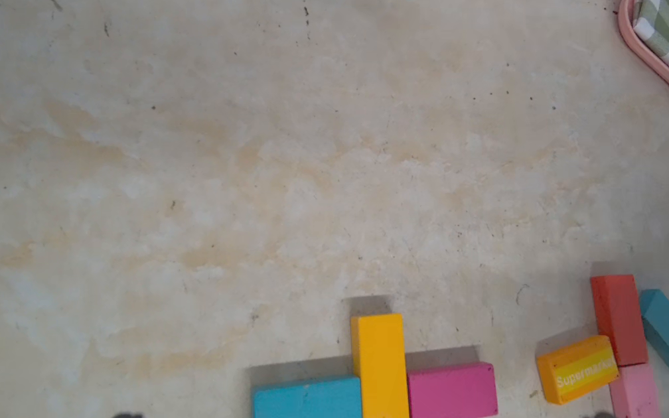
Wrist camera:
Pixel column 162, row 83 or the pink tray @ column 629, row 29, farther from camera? pink tray @ column 629, row 29
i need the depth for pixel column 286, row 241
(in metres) 0.274
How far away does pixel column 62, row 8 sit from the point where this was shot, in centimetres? 25.5
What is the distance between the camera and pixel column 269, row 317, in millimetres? 265
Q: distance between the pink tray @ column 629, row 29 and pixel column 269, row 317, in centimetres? 39.3
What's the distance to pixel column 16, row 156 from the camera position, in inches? 9.3
